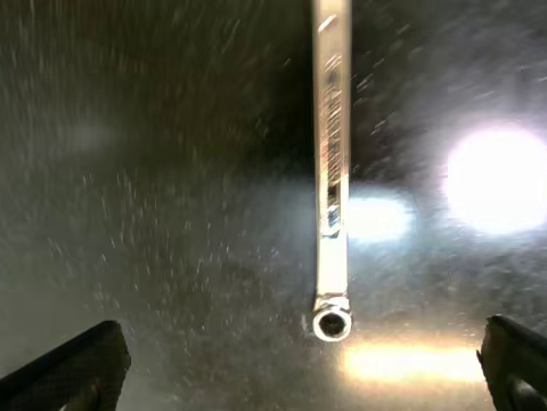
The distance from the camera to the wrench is 0.152 m.
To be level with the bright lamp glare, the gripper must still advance 0.071 m.
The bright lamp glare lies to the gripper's right.
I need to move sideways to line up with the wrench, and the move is 0.009 m right.
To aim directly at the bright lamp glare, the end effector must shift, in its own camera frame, up.
